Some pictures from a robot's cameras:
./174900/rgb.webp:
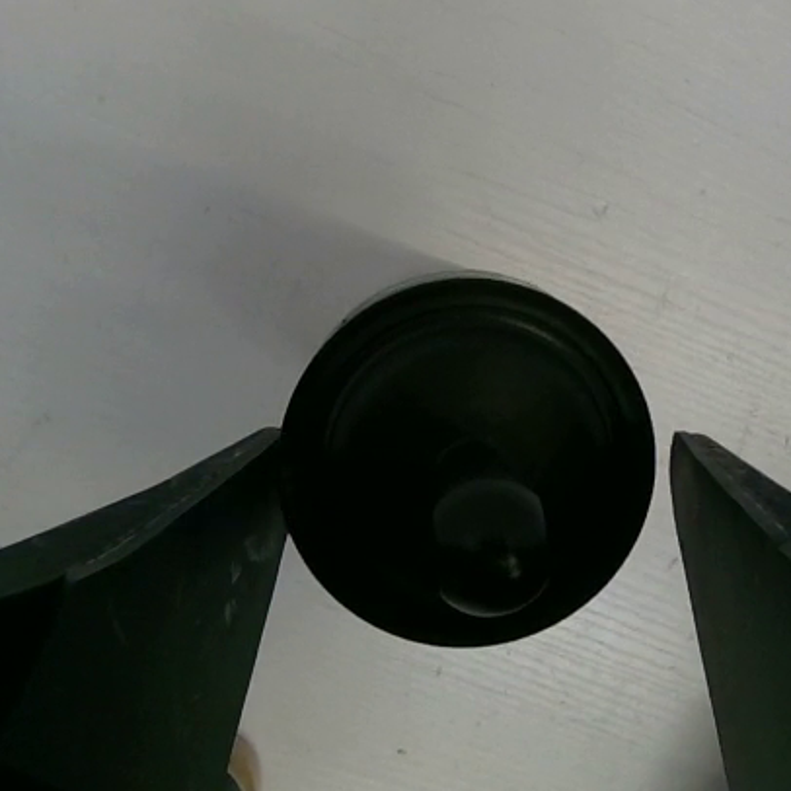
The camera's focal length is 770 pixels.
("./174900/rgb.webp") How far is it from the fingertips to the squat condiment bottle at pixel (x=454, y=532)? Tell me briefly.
Estimated at 0.057 meters.
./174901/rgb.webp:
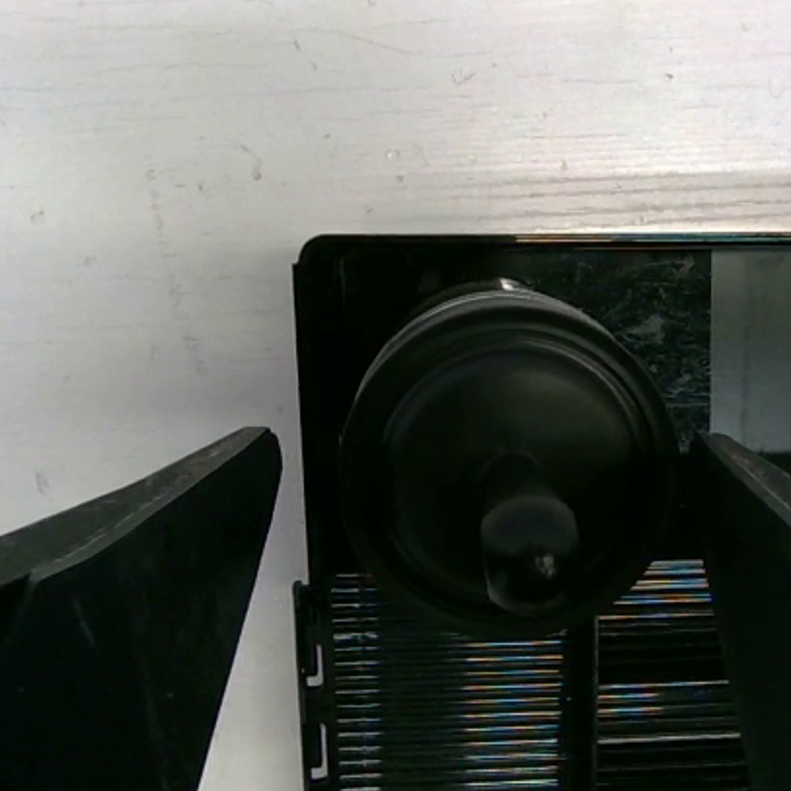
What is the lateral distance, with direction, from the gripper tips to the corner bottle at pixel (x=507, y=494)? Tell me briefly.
Close to 0.006 meters to the right.
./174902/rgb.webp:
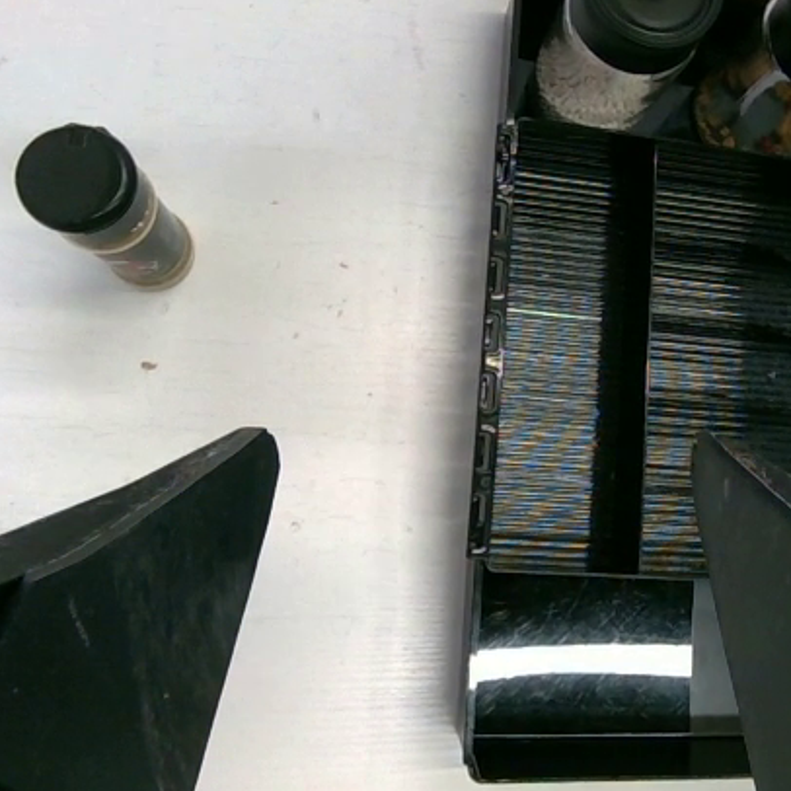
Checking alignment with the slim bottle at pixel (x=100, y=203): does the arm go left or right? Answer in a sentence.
I'm going with left.
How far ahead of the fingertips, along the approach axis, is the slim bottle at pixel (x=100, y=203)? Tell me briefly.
Roughly 0.134 meters.
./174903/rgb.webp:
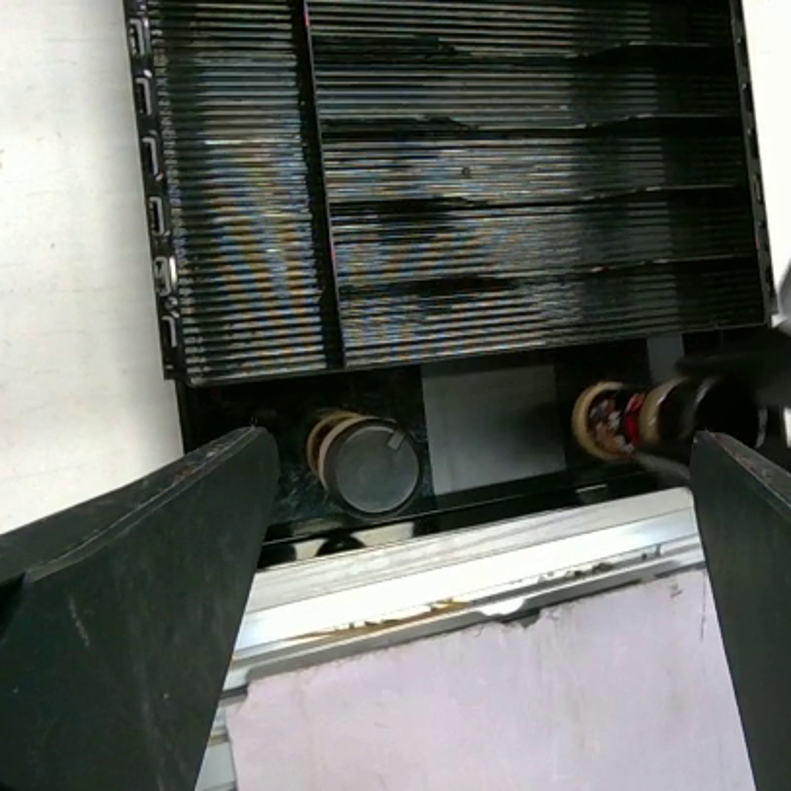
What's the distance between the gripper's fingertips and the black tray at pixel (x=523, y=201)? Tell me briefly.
approx 0.311 meters
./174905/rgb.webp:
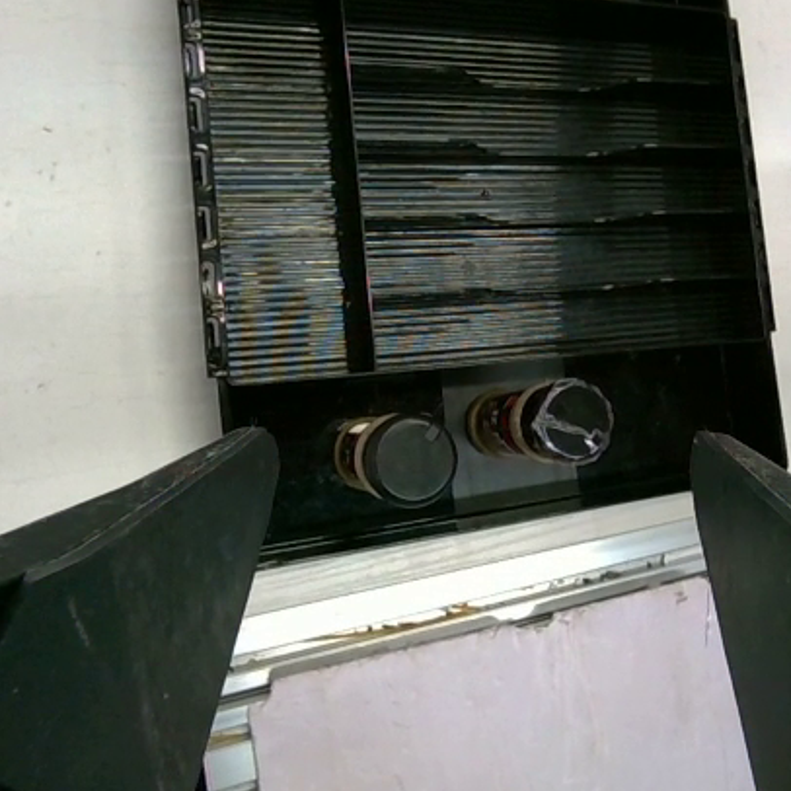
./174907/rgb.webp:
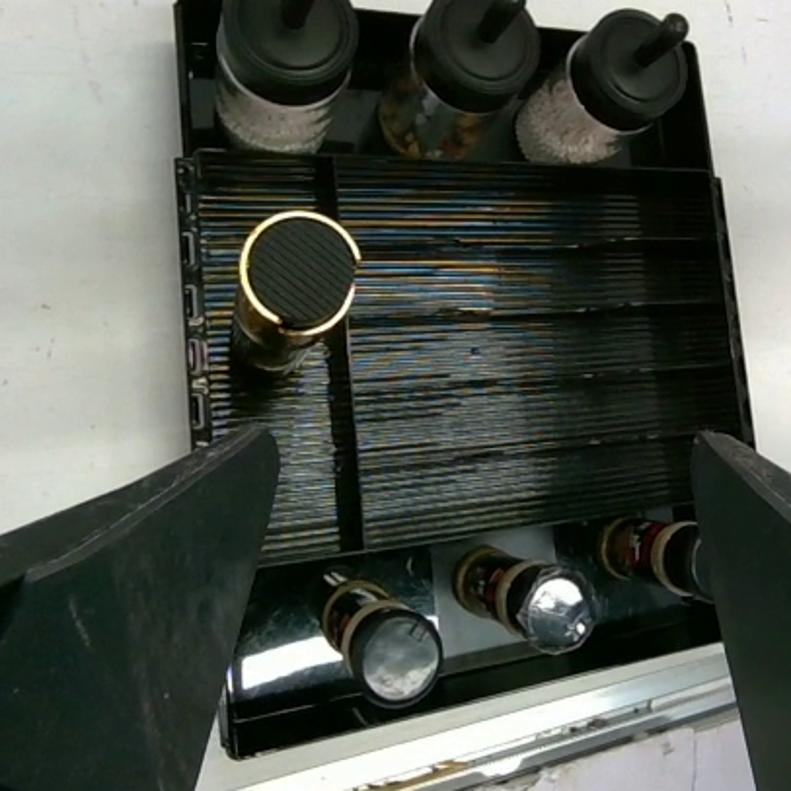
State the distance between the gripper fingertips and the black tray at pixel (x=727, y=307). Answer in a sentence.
It's 0.376 meters.
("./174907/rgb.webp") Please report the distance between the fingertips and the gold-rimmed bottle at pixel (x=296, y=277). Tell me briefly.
0.151 meters away.
